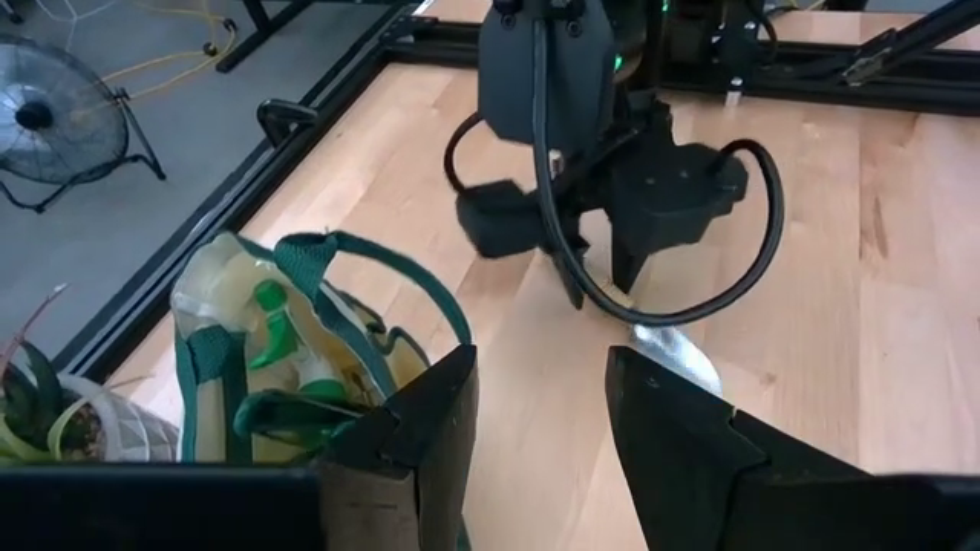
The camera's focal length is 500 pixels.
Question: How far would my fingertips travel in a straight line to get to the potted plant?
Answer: 23 centimeters

